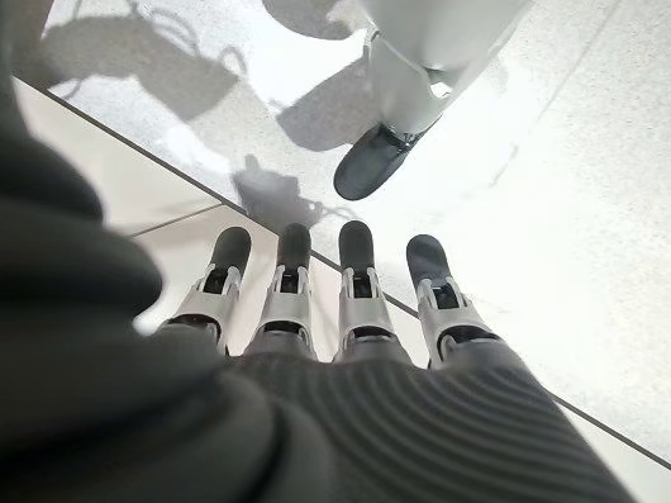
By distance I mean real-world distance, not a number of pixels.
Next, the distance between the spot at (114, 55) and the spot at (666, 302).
Approx. 0.82 metres
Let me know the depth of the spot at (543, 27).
Approx. 0.51 metres
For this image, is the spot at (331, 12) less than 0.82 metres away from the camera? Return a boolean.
True
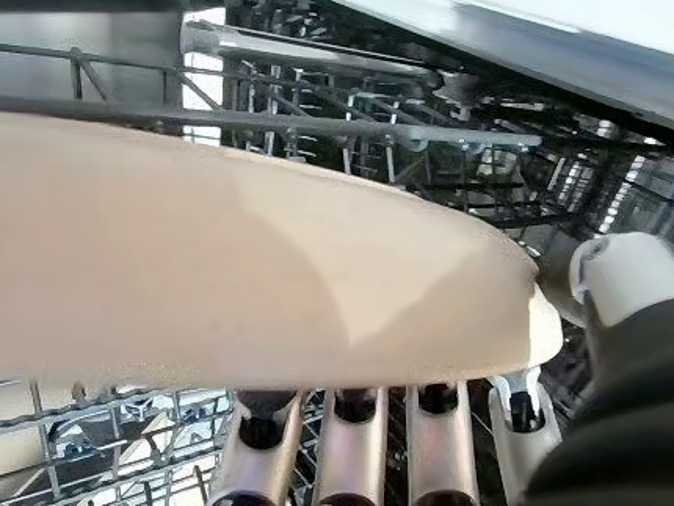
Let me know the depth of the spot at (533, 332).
Approx. 0.10 metres
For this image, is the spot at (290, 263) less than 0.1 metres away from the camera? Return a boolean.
True
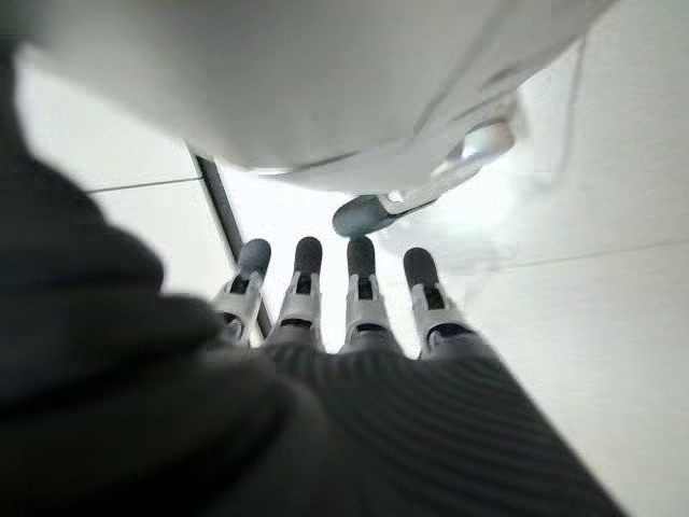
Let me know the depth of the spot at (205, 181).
Approx. 0.65 metres
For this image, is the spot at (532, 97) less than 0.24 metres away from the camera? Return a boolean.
False
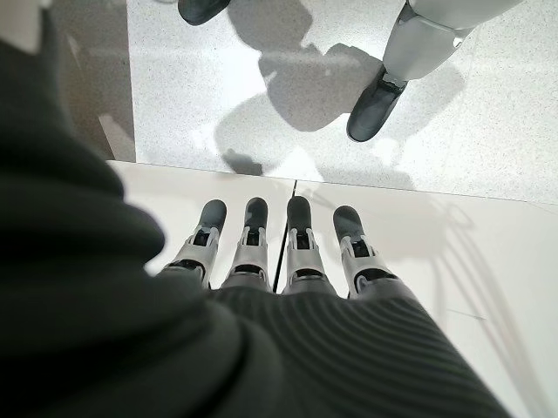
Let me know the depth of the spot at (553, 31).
Approx. 0.49 metres
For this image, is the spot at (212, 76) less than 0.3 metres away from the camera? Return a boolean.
False
